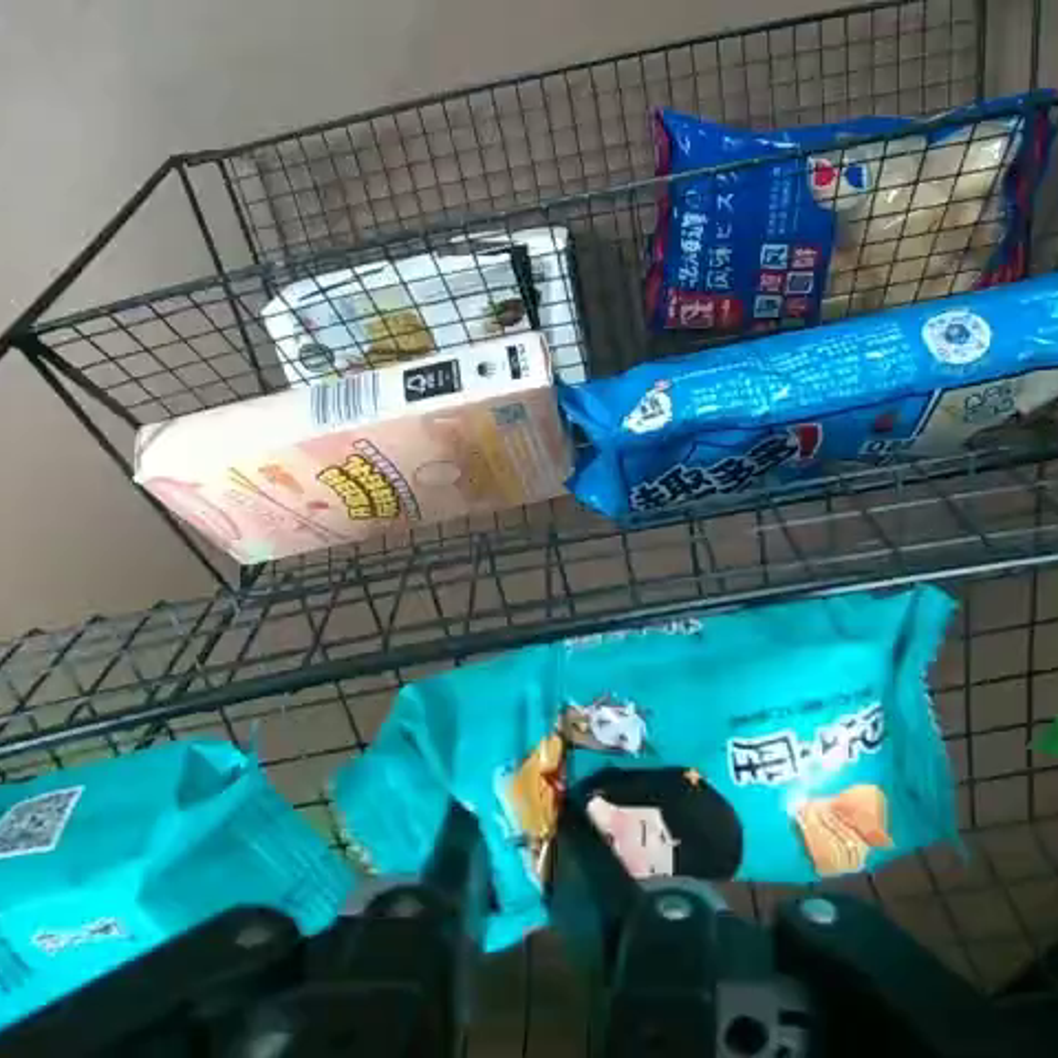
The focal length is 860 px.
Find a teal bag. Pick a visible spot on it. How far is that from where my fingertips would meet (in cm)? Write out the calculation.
Where the fingertips would meet: pixel (531, 831), depth ≈ 15.6 cm
Teal bag: pixel (748, 743), depth ≈ 13.6 cm
Ahead = object depth - fingertip depth = 13.6 - 15.6 = -2.0 cm
Right of the fingertips ≈ 3.6 cm
Down from the fingertips ≈ -2.1 cm
Distance = sqrt(ahead^2 + right^2 + down^2) = sqrt((-2.0)^2 + 3.6^2 + (-2.1)^2) = 4.6 cm
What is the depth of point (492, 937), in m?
0.14
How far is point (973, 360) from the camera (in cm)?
28.8
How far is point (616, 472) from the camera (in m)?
0.32
